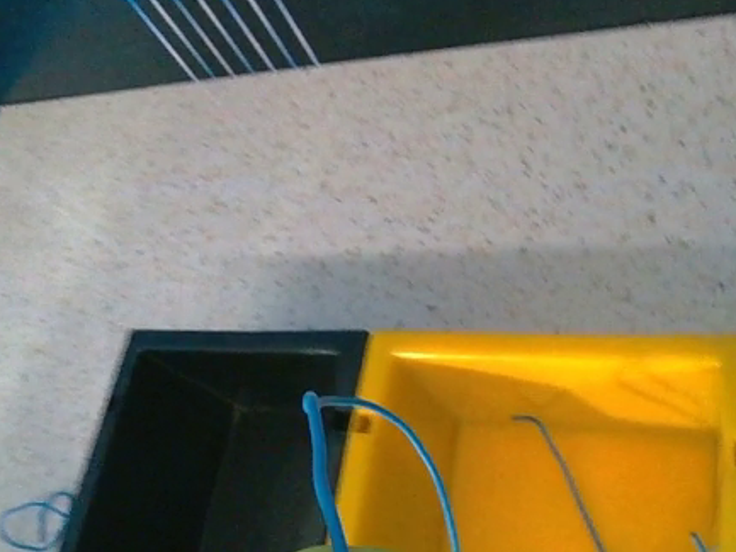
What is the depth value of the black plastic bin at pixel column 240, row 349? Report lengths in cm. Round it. 26 cm
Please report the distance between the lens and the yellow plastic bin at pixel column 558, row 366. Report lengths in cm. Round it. 21 cm
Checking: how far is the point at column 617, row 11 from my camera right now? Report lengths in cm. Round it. 35 cm
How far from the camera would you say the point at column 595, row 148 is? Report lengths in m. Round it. 0.33 m
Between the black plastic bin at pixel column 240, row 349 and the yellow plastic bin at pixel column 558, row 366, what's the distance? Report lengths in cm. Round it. 12 cm
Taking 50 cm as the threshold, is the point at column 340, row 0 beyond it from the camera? No
